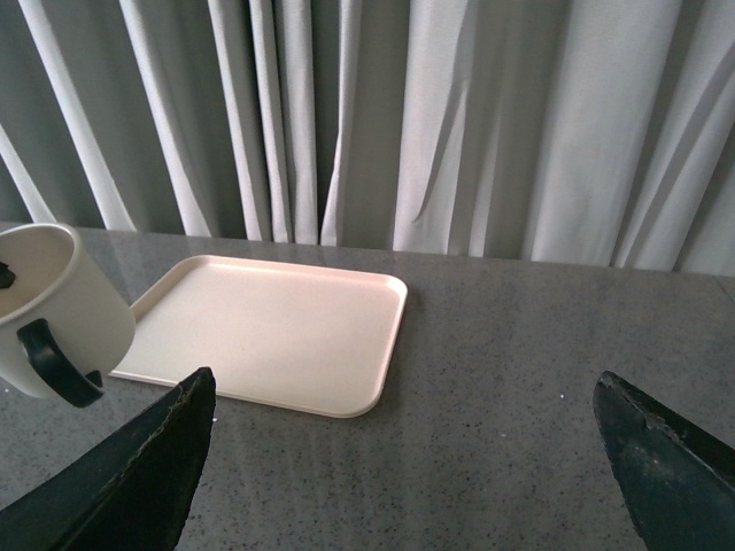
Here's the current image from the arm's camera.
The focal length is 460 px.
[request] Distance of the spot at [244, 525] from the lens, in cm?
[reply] 32.0 cm from the camera.
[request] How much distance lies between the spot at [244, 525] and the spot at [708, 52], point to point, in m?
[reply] Close to 0.587 m.
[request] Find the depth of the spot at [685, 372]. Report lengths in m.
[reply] About 0.445 m from the camera.
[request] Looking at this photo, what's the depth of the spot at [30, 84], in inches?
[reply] Its depth is about 25.2 in.
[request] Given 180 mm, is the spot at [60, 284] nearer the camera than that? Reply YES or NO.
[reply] NO.
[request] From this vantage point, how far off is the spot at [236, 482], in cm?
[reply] 34.7 cm from the camera.
